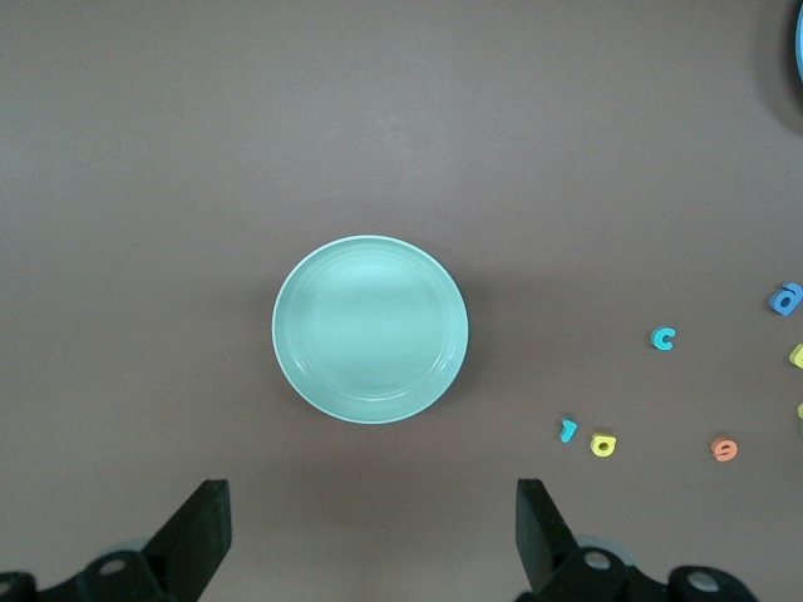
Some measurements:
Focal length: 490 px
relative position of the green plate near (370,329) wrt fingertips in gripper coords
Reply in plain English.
The green plate near (370,329) is 2.7cm left, 0.8cm up and 35.0cm forward.
